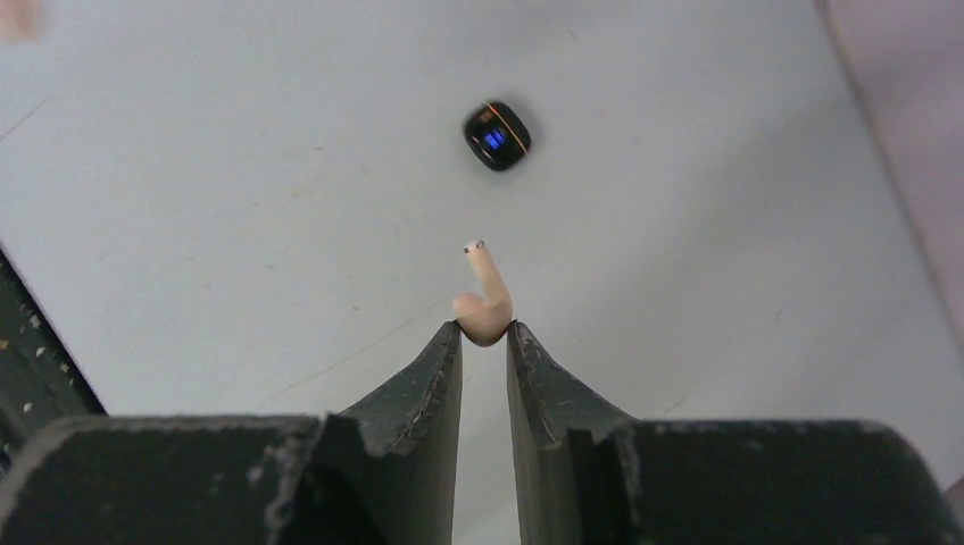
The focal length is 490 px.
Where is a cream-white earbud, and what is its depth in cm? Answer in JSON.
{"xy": [483, 315], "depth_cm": 13.8}
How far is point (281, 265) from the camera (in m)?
0.37
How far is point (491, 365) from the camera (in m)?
0.40
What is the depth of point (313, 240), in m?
0.37
